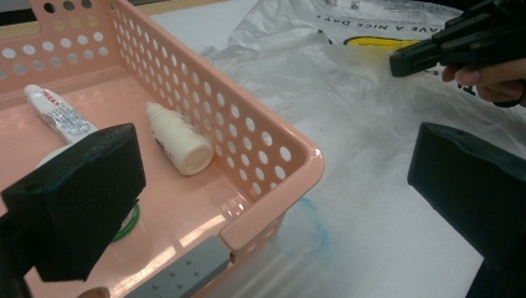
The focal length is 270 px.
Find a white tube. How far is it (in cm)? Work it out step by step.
Pixel: (61, 116)
Endpoints: (47, 123), (66, 102)
Size in pixels = √((66 − 47)² + (123 − 102)²) = 28 px
True size ≈ 2.3 cm
Depth = focal length × true size ÷ size in pixels = 270 × 2.3 ÷ 28 = 22.2 cm
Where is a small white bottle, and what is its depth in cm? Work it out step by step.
Pixel: (186, 148)
Endpoints: (163, 149), (187, 124)
Size in pixels = √((187 − 163)² + (149 − 124)²) = 35 px
True size ≈ 2.6 cm
Depth = focal length × true size ÷ size in pixels = 270 × 2.6 ÷ 35 = 20.1 cm
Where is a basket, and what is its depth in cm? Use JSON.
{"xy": [101, 55], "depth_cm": 28.8}
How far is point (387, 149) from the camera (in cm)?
25.9
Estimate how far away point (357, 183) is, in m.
0.23
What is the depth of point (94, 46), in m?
0.28
